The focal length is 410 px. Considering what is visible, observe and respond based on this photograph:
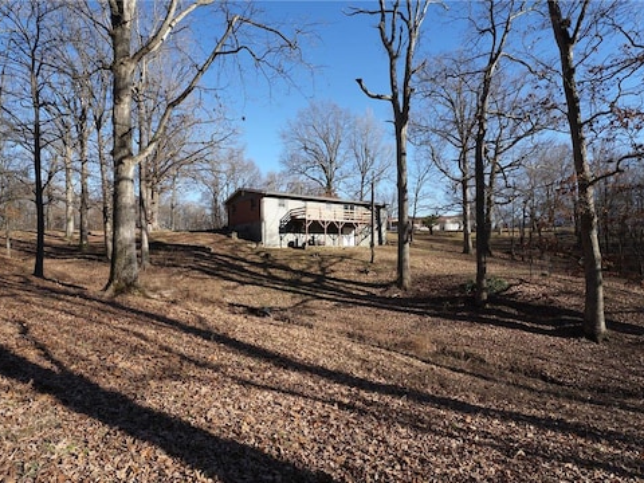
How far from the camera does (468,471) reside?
3902mm

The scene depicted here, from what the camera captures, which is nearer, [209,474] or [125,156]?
[209,474]

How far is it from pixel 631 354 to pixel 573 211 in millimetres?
3874

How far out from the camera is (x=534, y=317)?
40.5 feet

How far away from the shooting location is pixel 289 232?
3160 cm

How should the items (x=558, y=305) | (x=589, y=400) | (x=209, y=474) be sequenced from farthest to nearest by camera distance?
(x=558, y=305), (x=589, y=400), (x=209, y=474)

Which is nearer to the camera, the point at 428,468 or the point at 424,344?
the point at 428,468

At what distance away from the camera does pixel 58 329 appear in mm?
6351

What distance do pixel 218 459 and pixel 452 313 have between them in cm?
1081

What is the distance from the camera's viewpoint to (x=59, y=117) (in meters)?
14.9

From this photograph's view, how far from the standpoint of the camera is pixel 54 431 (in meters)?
3.65

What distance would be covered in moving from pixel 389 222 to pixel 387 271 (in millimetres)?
53103

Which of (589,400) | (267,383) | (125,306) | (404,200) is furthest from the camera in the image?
(404,200)

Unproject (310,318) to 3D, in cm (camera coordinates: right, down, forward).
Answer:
(-34, 219, 1158)

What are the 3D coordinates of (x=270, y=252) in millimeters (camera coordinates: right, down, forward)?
(-3013, 661, 23455)

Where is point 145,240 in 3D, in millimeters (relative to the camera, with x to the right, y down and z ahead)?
(-7784, -26, 17642)

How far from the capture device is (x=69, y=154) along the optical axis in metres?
21.8

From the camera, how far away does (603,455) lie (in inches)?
180

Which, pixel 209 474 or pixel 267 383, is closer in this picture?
pixel 209 474

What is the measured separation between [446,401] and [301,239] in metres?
26.8

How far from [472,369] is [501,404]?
203 cm

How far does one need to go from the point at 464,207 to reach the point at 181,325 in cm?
2212

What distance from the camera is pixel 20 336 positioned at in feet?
19.2
